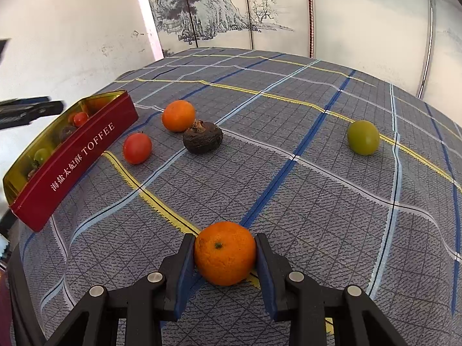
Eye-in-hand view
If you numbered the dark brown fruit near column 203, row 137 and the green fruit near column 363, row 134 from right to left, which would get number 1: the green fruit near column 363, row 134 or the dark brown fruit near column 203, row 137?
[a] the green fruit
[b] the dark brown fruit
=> [a]
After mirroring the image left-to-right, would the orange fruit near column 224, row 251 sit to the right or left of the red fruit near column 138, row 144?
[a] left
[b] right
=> [a]
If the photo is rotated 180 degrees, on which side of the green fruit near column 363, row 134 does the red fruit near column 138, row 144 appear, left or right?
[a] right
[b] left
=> [a]
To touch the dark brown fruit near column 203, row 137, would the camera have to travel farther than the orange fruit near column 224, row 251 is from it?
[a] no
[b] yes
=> [b]
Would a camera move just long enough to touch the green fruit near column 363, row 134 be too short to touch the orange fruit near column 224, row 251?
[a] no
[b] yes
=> [a]
